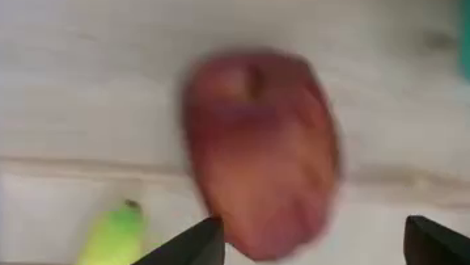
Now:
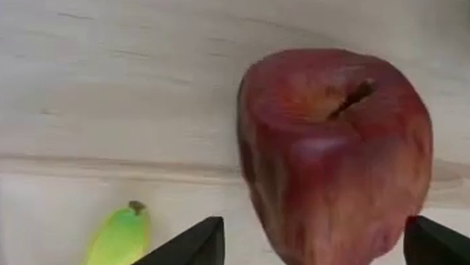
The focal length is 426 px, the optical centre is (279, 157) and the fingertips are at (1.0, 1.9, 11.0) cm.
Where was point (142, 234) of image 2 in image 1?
[136, 229]
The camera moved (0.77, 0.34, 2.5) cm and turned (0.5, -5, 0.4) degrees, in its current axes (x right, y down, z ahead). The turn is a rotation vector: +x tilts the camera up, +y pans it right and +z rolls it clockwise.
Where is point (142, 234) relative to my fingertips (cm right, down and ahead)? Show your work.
In image 1: (136, 229)
Lens distortion: small
With the camera's turn undone = (136, 229) rotated by (-0.5, 5, -0.4) degrees = (177, 232)
Disparity in x = 177 - 142 = 35 px
Pixels from centre = 177 - 279 = -102 px
Depth = (focal length * move right - pixels from centre * move ahead) / disparity = (426 * 0.77 - (-102) * 2.5) / 35 = (328.02 - (-255)) / 35 = 583.02 / 35 = 16.7 cm
Right of the camera = (x - centre x) * depth / focal length = (142 - 279) * 16.7 / 426 = -5.4 cm
Down from the camera = (y - centre y) * depth / focal length = (234 - 157) * 16.7 / 426 = 3.0 cm
Offset = (right, down, depth) - fingertips = (-5.4, 3.0, 16.7) - (1.0, 1.9, 11.0) = (-6.4, 1.1, 5.7) cm
Would the fingertips close on that exact spot? no
